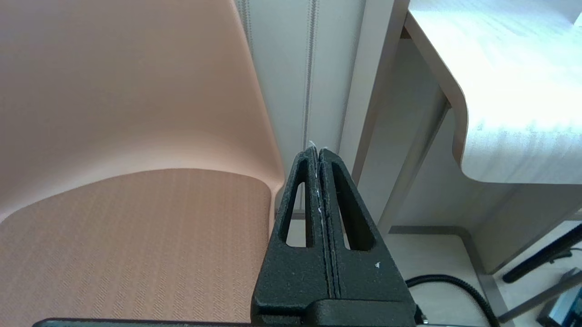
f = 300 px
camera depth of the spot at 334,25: 51 cm.
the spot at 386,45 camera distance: 40 cm.
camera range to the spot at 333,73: 58 cm.
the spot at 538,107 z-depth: 24 cm.
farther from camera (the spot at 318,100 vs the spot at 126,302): The spot at 318,100.
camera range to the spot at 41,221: 45 cm.
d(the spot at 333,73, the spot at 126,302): 51 cm.
